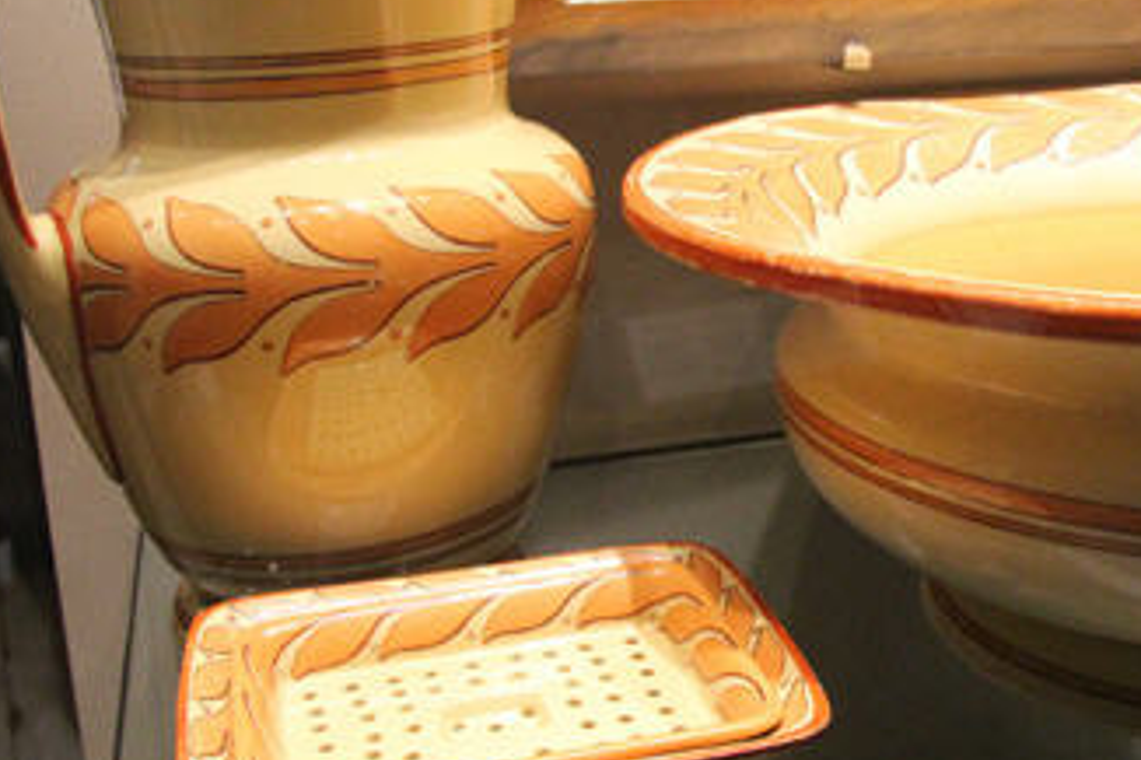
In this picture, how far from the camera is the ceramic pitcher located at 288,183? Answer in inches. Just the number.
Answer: 30.9
